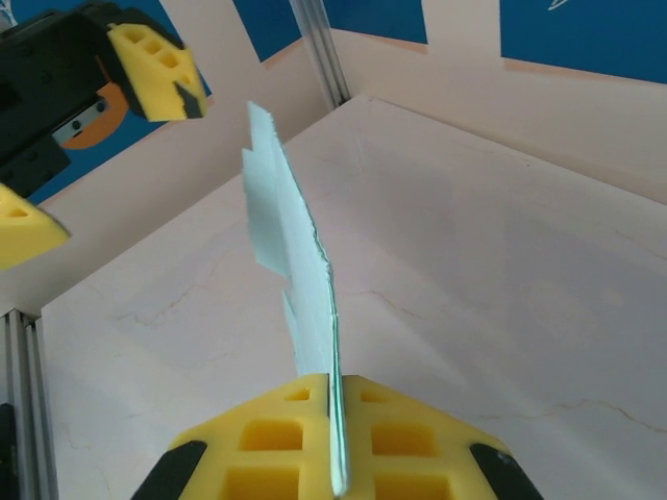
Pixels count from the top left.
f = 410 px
Of point (323, 193) and point (154, 86), the one sitting further away is point (323, 193).
The distance between the lens and point (145, 346) is 0.545 m.
From the camera, point (41, 444) is more distant than point (648, 363) by 0.152 m.
